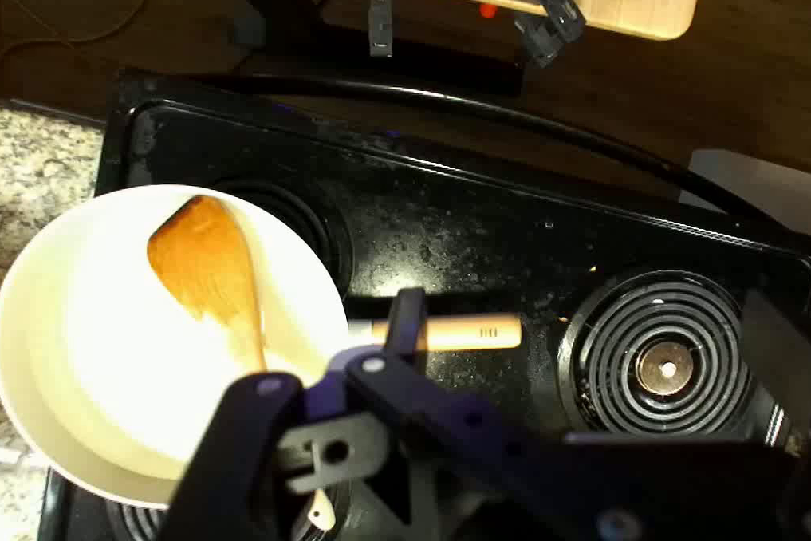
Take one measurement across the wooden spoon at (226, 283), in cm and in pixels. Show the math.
Actual span ≈ 7.1 cm
Endpoints: (191, 314), (250, 264)
Span in pixels = √((250 − 191)² + (314 − 264)²) = 77 px
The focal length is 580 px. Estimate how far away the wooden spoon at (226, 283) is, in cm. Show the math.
Distance from the camera = focal length × actual span ÷ span in pixels = 580 × 7.1 ÷ 77 = 53.5 cm
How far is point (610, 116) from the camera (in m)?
1.583
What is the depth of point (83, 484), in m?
0.509
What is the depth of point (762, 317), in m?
0.151
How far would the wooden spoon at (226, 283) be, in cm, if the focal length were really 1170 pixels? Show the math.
Distance from the camera = focal length × actual span ÷ span in pixels = 1170 × 7.1 ÷ 77 = 107.9 cm
